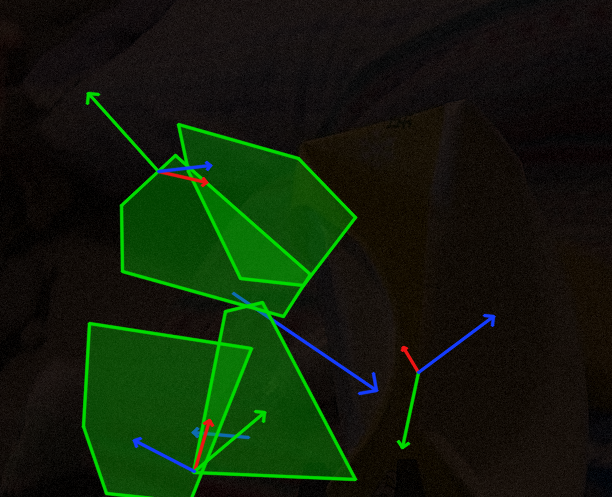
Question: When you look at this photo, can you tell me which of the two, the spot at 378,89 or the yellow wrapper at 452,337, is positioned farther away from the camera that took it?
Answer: spot at 378,89

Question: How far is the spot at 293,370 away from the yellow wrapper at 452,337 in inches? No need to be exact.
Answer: 6

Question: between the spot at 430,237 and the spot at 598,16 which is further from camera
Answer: spot at 598,16

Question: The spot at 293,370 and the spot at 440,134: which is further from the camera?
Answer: spot at 293,370

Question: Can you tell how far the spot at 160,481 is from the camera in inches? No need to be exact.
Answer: 11

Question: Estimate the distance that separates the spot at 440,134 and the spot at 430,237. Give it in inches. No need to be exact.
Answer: 1

